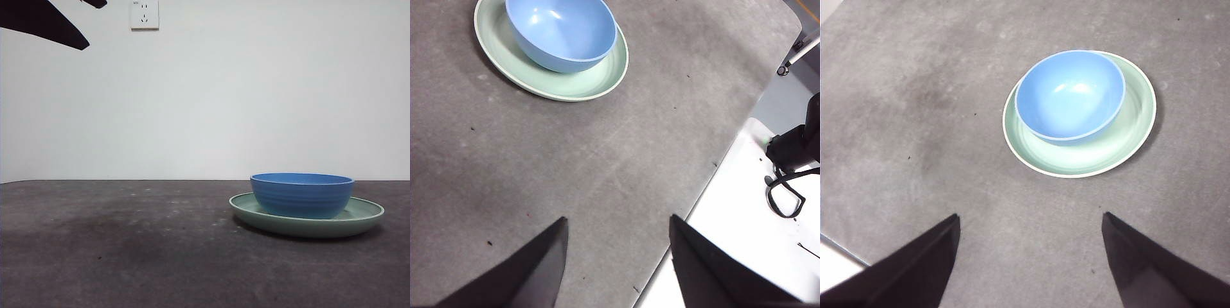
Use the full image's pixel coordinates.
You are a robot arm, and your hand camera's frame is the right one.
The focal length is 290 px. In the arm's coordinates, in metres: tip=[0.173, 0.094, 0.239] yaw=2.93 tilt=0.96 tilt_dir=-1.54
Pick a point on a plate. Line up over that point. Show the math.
Plate: pixel (1105, 150)
Where the gripper would land: (1094, 287)
Error right in the image ~ 0.031 m
Error up in the image ~ 0.158 m
Image right, in the arm's axes = (cos(yaw), sin(yaw)) = (cos(2.93), sin(2.93)) = (-0.978, 0.210)
Image up, in the arm's axes = (-sin(yaw), cos(yaw)) = (-0.210, -0.978)
Move = error right * image right + error up * image up = 0.031 * (-0.978, 0.210) + 0.158 * (-0.210, -0.978) = (-0.063, -0.148) m
Target = tip + move = (0.173, 0.094) + (-0.063, -0.148) = (0.110, -0.054) m
Distance to move = sqrt((-0.063)**2 + (-0.148)**2) = 0.161 m
Lined up to begin with (within 0.02 m)? 0.161 >= 0.02, so no
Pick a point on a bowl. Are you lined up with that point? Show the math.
Bowl: pixel (1069, 93)
Where the gripper would land: (1094, 287)
Error right in the image ~ -0.008 m
Error up in the image ~ 0.262 m
Image right, in the arm's axes = (cos(yaw), sin(yaw)) = (cos(2.93), sin(2.93)) = (-0.978, 0.210)
Image up, in the arm's axes = (-sin(yaw), cos(yaw)) = (-0.210, -0.978)
Move = error right * image right + error up * image up = -0.008 * (-0.978, 0.210) + 0.262 * (-0.210, -0.978) = (-0.047, -0.258) m
Target = tip + move = (0.173, 0.094) + (-0.047, -0.258) = (0.126, -0.164) m
Distance to move = sqrt((-0.047)**2 + (-0.258)**2) = 0.262 m
Lined up (within 0.02 m)? 0.262 >= 0.02, so no
